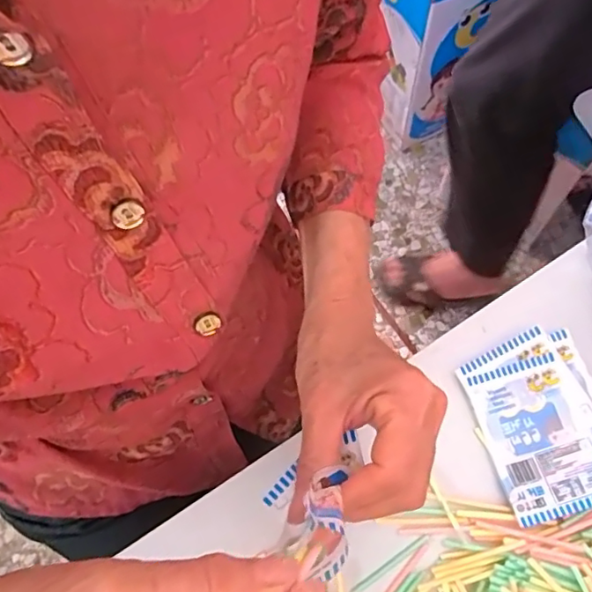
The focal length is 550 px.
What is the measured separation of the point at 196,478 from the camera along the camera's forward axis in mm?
465

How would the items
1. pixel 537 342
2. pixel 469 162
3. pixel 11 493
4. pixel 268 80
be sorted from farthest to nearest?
pixel 469 162 > pixel 11 493 > pixel 537 342 > pixel 268 80

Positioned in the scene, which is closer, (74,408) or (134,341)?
(134,341)

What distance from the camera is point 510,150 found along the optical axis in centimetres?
63.3

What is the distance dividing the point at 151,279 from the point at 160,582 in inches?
5.97

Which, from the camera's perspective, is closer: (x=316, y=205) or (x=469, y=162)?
(x=316, y=205)

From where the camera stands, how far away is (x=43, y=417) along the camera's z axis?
31.5cm

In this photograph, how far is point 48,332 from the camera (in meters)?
0.26

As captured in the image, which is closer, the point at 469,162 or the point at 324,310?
the point at 324,310

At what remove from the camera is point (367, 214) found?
1.132 ft

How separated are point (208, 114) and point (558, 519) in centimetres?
31.5

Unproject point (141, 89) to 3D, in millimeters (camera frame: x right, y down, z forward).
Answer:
(-63, -83, 238)

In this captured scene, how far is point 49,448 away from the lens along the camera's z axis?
0.37m

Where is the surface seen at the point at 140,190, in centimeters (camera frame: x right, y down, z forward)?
(-6.8, -4.5, 25.3)

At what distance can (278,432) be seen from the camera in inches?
19.40

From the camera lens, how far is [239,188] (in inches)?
11.11

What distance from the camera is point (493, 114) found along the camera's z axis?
635 mm

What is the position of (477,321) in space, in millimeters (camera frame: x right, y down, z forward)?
(135, 20, 404)

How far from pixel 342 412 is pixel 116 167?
0.487 feet

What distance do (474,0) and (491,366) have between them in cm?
76.6

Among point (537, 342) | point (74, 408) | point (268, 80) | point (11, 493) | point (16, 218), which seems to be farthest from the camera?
point (11, 493)

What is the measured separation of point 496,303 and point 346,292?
0.15 m

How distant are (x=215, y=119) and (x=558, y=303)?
0.920 ft
